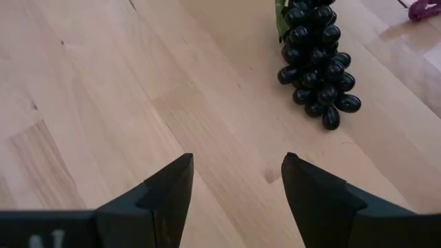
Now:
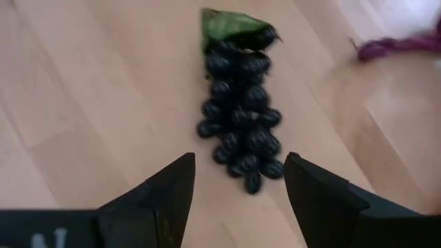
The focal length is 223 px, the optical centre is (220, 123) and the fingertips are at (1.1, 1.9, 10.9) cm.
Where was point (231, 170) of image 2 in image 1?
[310, 108]
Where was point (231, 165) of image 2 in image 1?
[310, 104]
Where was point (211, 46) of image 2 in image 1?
[286, 9]
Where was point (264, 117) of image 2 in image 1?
[337, 58]
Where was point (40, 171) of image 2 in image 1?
[161, 116]
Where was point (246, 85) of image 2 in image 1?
[319, 33]
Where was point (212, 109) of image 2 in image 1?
[293, 53]
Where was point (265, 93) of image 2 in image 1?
[338, 30]
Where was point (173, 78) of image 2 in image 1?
[251, 48]
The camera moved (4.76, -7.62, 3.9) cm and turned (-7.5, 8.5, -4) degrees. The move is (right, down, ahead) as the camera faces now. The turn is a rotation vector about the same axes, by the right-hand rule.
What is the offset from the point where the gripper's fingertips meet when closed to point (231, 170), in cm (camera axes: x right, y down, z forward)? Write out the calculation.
In image 1: (310, 108)
Lens distortion: small
With the camera's turn undone = (310, 108) rotated by (7.5, -8.5, 4) degrees = (276, 85)
Parallax in y = 85 − 170 = -85 px
Pixels from centre = 85 − 123 = -38 px
Depth = (focal length × move down − pixels from centre × move ahead) ÷ parallax = (223 × (-7.62) − (-38) × 3.9) ÷ (-85) = (-1699.26 − (-148.2)) ÷ (-85) = -1551.06 ÷ (-85) = 18.2 cm
Right of the camera = (x − centre x) × depth ÷ focal length = (231 − 220) × 18.2 ÷ 223 = 0.9 cm
Down from the camera = (y − centre y) × depth ÷ focal length = (170 − 123) × 18.2 ÷ 223 = 3.8 cm
From the fingertips = (right, down, depth) − fingertips = (0.9, 3.8, 18.2) − (1.1, 1.9, 10.9) = (-0.2, 1.9, 7.3) cm
Between the fingers? no
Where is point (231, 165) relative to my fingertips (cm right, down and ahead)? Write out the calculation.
In image 1: (310, 104)
Lens distortion: small
With the camera's turn undone = (310, 104) rotated by (7.5, -8.5, 4) degrees = (277, 81)
Parallax in y = 81 − 165 = -84 px
Pixels from centre = 81 − 123 = -42 px
Depth = (focal length × move down − pixels from centre × move ahead) ÷ parallax = (223 × (-7.62) − (-42) × 3.9) ÷ (-84) = (-1699.26 − (-163.8)) ÷ (-84) = -1535.46 ÷ (-84) = 18.3 cm
Right of the camera = (x − centre x) × depth ÷ focal length = (231 − 220) × 18.3 ÷ 223 = 0.9 cm
Down from the camera = (y − centre y) × depth ÷ focal length = (165 − 123) × 18.3 ÷ 223 = 3.4 cm
From the fingertips = (right, down, depth) − fingertips = (0.9, 3.4, 18.3) − (1.1, 1.9, 10.9) = (-0.2, 1.5, 7.4) cm
Between the fingers? no
